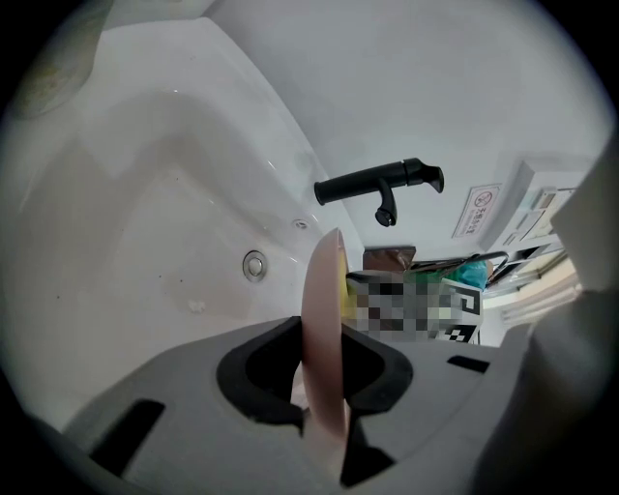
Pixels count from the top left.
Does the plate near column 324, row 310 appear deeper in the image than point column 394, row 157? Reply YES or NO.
NO.
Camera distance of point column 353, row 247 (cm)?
The depth of point column 353, row 247 is 44.2 cm.
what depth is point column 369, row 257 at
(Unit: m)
Seen from the camera, point column 369, row 257 lies at a depth of 0.563 m.
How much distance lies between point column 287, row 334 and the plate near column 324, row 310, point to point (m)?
Taking depth into account, point column 287, row 334 and the plate near column 324, row 310 are 0.027 m apart.
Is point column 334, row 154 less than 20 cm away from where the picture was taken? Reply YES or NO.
NO.
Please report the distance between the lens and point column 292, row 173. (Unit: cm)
From the viewpoint of this photo, point column 292, row 173 is 20.5 cm away.
